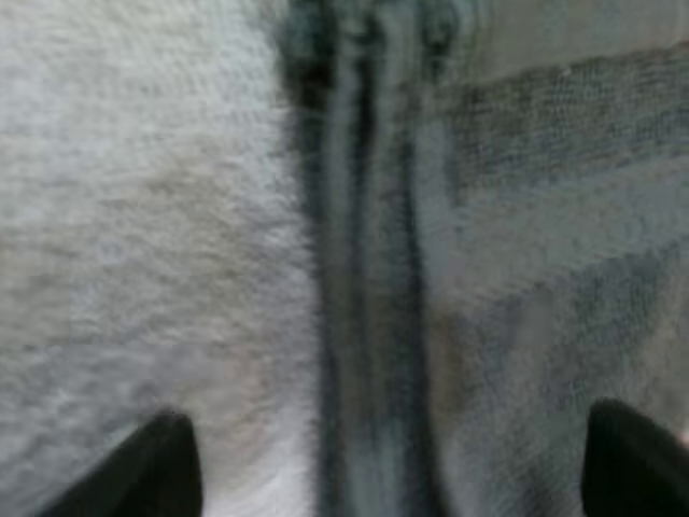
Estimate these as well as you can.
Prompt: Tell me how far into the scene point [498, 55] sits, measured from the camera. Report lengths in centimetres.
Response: 14.1

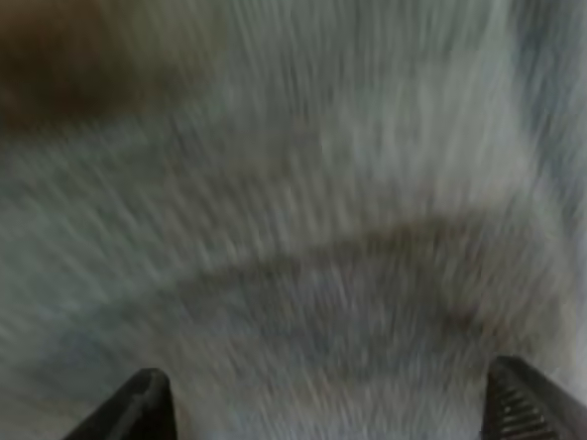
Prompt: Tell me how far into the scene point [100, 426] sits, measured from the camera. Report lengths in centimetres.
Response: 8.1

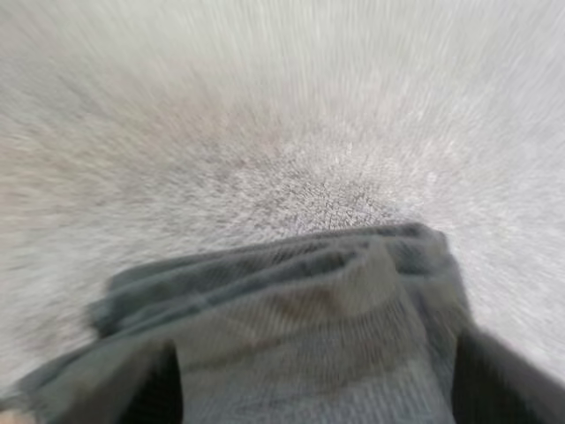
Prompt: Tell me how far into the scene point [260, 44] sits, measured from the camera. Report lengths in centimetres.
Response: 21.2

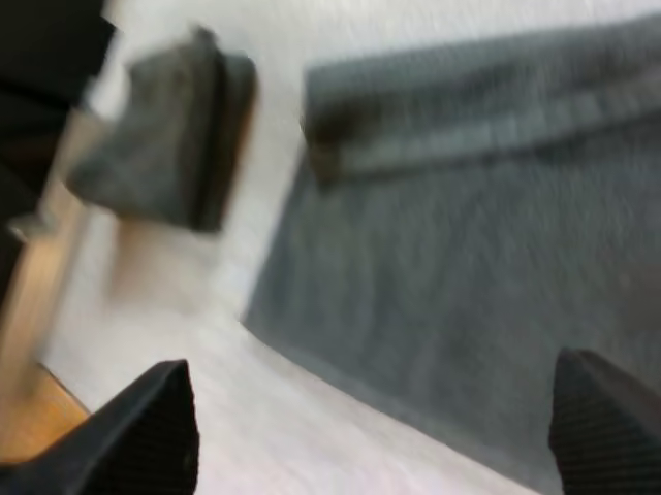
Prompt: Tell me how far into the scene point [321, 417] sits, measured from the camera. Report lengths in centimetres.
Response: 37.7

